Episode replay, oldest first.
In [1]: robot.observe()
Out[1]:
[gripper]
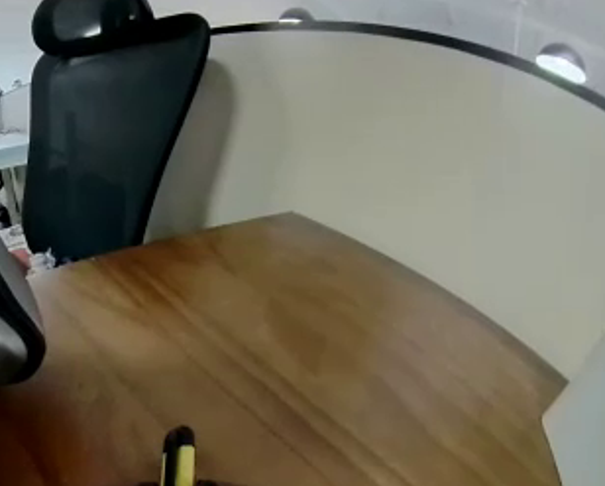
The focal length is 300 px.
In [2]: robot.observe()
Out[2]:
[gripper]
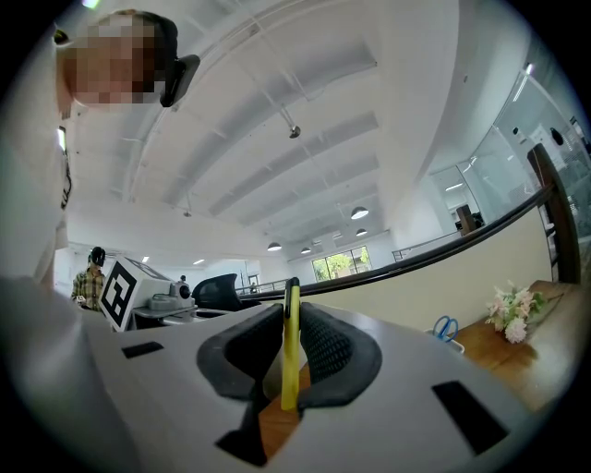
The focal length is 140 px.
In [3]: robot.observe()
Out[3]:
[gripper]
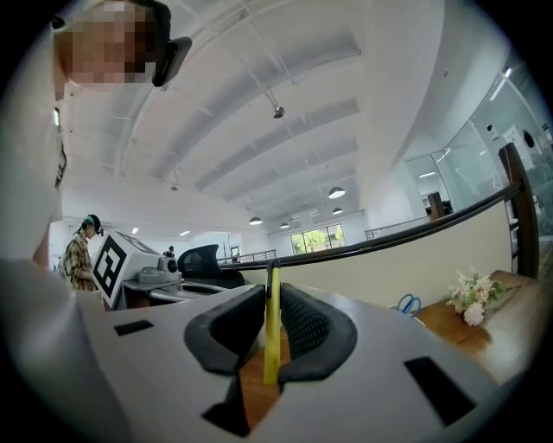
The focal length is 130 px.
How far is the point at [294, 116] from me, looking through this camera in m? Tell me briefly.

The distance from the camera to the point at [294, 116] is 2.460m.

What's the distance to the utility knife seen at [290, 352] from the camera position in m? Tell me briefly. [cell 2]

The utility knife seen at [290, 352] has a depth from the camera of 0.088m.

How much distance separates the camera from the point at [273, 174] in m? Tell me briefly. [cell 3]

Relative to the camera, the point at [273, 174] sits at a depth of 4.275m.

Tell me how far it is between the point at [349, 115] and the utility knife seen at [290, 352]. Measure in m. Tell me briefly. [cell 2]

The distance separating the point at [349, 115] and the utility knife seen at [290, 352] is roughly 3.524m.

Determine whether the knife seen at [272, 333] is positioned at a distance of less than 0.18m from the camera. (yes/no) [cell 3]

Yes.

